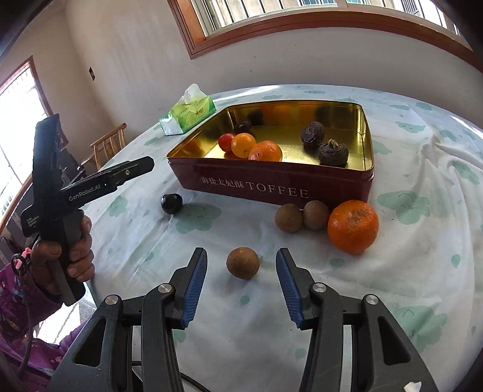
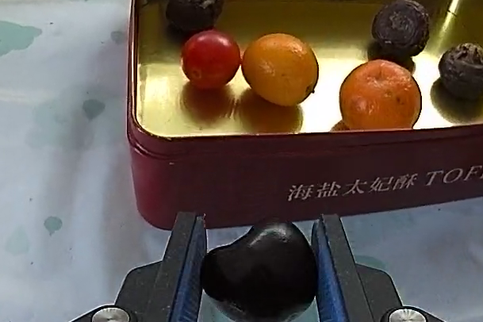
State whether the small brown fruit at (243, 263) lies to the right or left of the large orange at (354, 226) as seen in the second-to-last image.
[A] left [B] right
A
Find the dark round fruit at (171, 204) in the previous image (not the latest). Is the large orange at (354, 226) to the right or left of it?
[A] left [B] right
B
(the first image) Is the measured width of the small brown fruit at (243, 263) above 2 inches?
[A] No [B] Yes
A
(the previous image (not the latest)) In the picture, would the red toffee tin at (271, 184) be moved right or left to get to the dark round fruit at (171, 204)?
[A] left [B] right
A
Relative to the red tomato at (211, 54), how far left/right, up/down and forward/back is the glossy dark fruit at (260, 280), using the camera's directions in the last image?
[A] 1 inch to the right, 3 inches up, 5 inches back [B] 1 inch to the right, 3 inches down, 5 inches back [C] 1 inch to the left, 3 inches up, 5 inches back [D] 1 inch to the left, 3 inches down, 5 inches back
B
